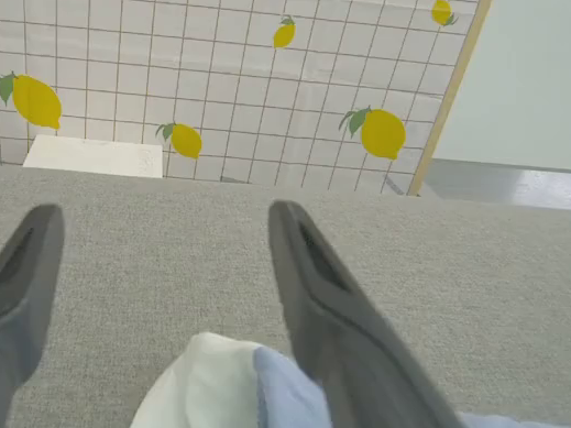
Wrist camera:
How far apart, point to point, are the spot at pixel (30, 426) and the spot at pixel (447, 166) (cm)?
roughly 118.1 cm

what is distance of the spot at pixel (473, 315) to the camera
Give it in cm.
roughly 34.0 cm

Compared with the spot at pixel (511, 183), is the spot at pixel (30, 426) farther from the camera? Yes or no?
no

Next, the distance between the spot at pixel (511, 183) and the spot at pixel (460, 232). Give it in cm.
roughly 99.3 cm

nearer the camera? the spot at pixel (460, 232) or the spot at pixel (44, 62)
the spot at pixel (460, 232)

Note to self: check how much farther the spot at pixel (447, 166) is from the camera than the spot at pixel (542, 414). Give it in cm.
roughly 99.7 cm

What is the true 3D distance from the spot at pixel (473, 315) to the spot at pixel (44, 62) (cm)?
roughly 72.3 cm

